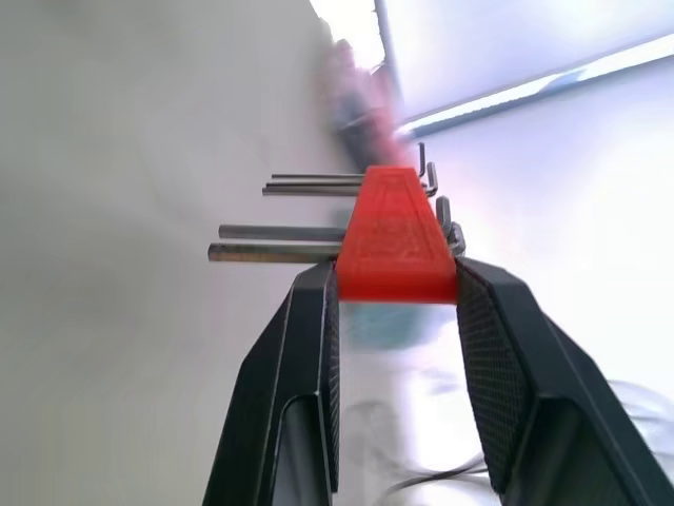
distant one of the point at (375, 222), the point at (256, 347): the point at (375, 222)
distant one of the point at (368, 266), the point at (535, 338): the point at (368, 266)
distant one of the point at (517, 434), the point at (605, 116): the point at (605, 116)
